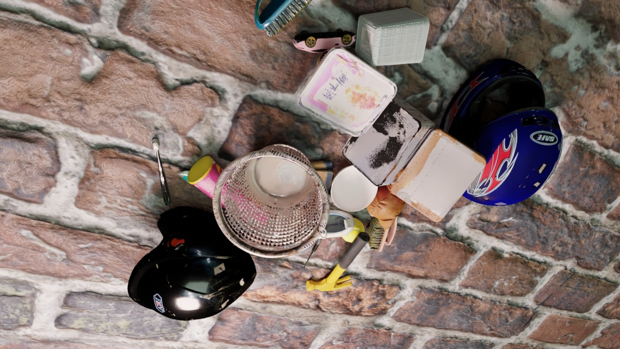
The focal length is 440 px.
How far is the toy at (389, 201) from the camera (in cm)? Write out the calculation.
Edges: (406, 167), (377, 219)
Physical size across the view ≈ 14.6 cm
Apparent size = √((406 − 377)² + (219 − 167)²) = 60 px
Distance = focal length × physical size ÷ apparent size = 440 × 14.6 ÷ 60 = 107.1 cm
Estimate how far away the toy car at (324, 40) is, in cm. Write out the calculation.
Edges: (292, 43), (355, 39)
Physical size across the view ≈ 12.2 cm
Apparent size = √((355 − 292)² + (43 − 39)²) = 63 px
Distance = focal length × physical size ÷ apparent size = 440 × 12.2 ÷ 63 = 85.2 cm
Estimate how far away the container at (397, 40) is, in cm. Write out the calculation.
Edges: (356, 36), (427, 36)
Physical size across the view ≈ 13.8 cm
Apparent size = 427 − 356 = 71 px
Distance = focal length × physical size ÷ apparent size = 440 × 13.8 ÷ 71 = 85.5 cm
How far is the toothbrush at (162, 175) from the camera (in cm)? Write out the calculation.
Edges: (154, 137), (168, 205)
Physical size across the view ≈ 15.4 cm
Apparent size = √((168 − 154)² + (205 − 137)²) = 69 px
Distance = focal length × physical size ÷ apparent size = 440 × 15.4 ÷ 69 = 98.2 cm
